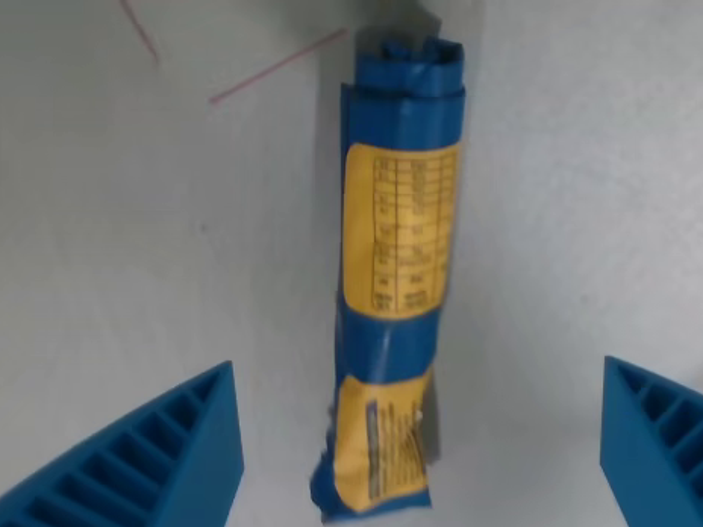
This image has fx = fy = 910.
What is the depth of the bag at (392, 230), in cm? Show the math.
Real size ≈ 15.0 cm
Endpoints: (371, 516), (407, 37)
Size in pixels = √((407 − 371)² + (516 − 37)²) = 480 px
Distance = focal length × real size / size in pixels = 910 × 15.0 / 480 = 28.4 cm
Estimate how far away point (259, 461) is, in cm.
32.9
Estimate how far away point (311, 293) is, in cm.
30.1
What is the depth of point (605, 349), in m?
0.314
